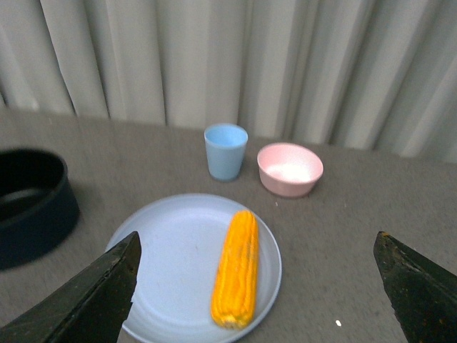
**Question:** Please estimate the real-world length of the corn, taking its longest visible dimension.
[1] 24.6cm [2] 39.3cm [3] 62.8cm [4] 15.4cm
**Answer:** 4

**Question:** depth from camera for the corn
[1] 57.7cm [2] 33.0cm
**Answer:** 2

**Question:** Compared to 3.5cm, is the corn wider?
[1] Yes [2] No
**Answer:** 1

